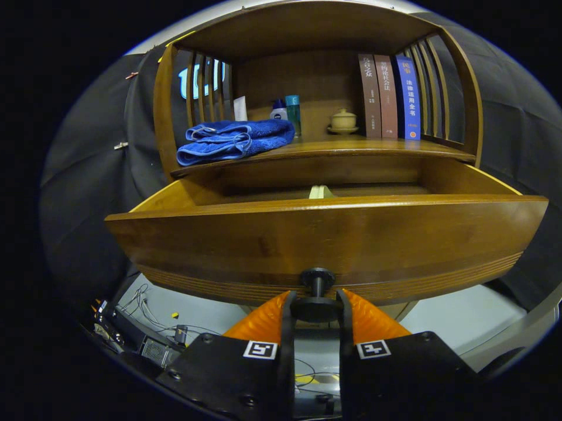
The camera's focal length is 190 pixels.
Estimate depth: the worktop @ (x=349, y=147). Tell me briefly.
The depth of the worktop @ (x=349, y=147) is 0.240 m.
Please tell me the depth of the spot at pixel (x=349, y=266) as seen from the camera. Answer in a sentence.
Along the camera's viewing axis, the spot at pixel (x=349, y=266) is 0.125 m out.
Find the real distance, not the image one, between the spot at pixel (x=345, y=240) and the spot at pixel (x=477, y=169). Answer in a sentence.
As the crow flies, the spot at pixel (x=345, y=240) to the spot at pixel (x=477, y=169) is 0.261 m.
Which one is closer to the lens, the spot at pixel (x=366, y=320) or the spot at pixel (x=345, y=240), in this image? Answer in a sentence.
For the spot at pixel (x=366, y=320) versus the spot at pixel (x=345, y=240), closer to the camera is the spot at pixel (x=366, y=320).
Which of the spot at pixel (x=246, y=267) or the spot at pixel (x=295, y=218) is the shorter distance from the camera? Answer in a sentence.
Checking the spot at pixel (x=246, y=267) against the spot at pixel (x=295, y=218), the one with less depth is the spot at pixel (x=295, y=218).
What's the range from the camera to the spot at pixel (x=477, y=169)? Answer in a sentence.
Along the camera's viewing axis, the spot at pixel (x=477, y=169) is 0.161 m out.
